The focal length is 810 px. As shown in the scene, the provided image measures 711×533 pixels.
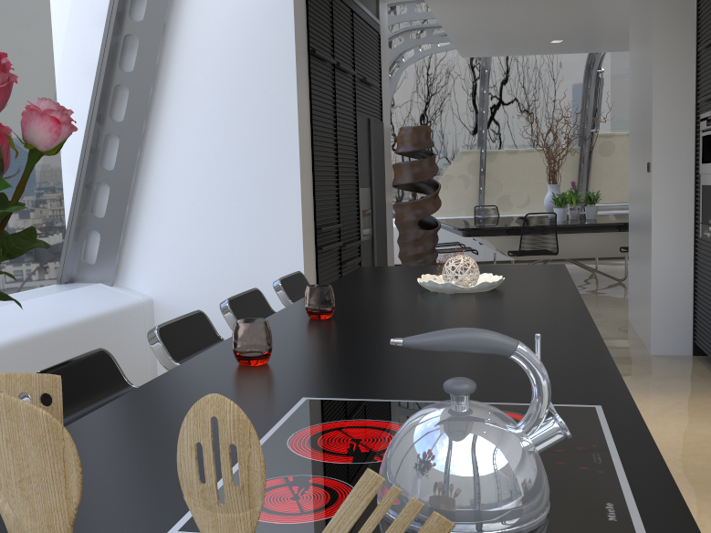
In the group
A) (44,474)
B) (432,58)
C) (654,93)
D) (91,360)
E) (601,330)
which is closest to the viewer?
(44,474)

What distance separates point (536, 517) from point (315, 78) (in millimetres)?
4255

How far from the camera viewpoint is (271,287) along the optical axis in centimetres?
477

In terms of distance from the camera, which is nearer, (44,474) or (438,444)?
(44,474)

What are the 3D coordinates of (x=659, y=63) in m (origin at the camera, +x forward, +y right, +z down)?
(5.61, 2.07, -1.38)

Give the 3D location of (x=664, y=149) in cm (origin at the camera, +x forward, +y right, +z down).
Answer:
(566, 213, -81)

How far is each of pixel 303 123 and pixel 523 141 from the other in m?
8.33

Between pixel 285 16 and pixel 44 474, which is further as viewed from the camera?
pixel 285 16

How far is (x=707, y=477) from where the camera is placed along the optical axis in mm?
3442

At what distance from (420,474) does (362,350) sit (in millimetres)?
1070

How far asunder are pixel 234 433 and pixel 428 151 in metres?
7.81

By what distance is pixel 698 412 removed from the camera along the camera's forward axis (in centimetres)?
439

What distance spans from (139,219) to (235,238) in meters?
0.64

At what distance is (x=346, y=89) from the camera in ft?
18.9

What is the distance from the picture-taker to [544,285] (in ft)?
10.5

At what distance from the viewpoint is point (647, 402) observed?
460 centimetres

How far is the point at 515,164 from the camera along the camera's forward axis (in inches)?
494

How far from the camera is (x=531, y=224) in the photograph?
872 cm

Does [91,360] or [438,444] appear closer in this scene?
[438,444]

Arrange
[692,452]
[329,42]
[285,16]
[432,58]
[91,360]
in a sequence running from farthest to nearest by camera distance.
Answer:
[432,58], [329,42], [285,16], [692,452], [91,360]

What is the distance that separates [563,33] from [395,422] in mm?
8707

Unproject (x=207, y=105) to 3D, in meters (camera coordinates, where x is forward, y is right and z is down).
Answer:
(4.73, -0.87, -0.95)

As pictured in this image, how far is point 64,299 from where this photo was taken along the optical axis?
4.39 meters
